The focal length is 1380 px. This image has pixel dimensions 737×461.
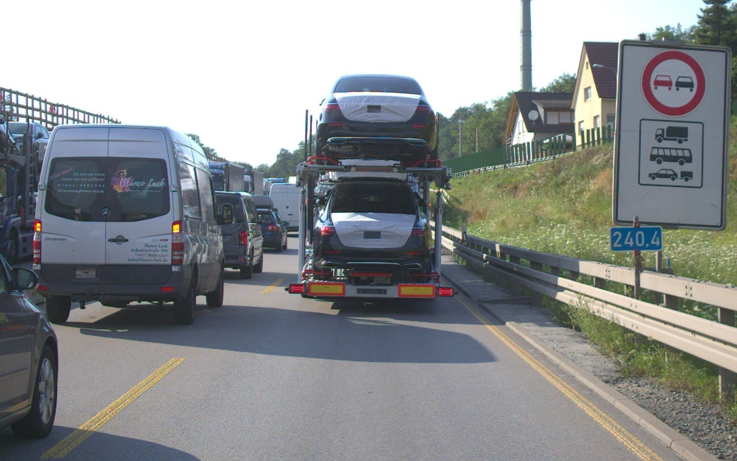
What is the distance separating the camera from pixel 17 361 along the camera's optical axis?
26.8 feet

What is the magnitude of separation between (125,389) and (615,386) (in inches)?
166

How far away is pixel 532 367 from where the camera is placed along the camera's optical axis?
13864 mm

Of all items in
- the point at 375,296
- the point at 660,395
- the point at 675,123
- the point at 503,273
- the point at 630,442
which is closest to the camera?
the point at 630,442

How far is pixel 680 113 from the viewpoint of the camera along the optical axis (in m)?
15.0

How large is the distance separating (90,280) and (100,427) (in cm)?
773

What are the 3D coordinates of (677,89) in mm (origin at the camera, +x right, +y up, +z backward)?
(3367, 1524, -15040)

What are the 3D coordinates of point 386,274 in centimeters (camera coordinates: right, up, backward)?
(29, -70, -2227)

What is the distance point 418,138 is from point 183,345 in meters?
6.16

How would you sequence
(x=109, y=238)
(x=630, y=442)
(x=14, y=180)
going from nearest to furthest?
1. (x=630, y=442)
2. (x=109, y=238)
3. (x=14, y=180)

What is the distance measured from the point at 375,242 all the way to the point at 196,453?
11963mm

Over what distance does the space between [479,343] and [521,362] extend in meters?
2.31

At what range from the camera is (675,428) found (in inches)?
392

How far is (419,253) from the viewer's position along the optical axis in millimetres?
20310

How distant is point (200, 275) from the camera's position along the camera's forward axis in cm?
1871

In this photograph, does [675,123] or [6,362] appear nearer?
[6,362]

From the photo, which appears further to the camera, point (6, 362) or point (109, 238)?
point (109, 238)

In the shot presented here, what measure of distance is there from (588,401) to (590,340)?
5.46m

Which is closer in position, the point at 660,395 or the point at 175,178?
the point at 660,395

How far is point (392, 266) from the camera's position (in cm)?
2063

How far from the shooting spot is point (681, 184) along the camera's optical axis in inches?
589

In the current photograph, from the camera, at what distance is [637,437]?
9480 millimetres

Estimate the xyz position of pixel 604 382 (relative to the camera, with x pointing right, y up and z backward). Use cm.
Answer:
(207, -132, -1213)
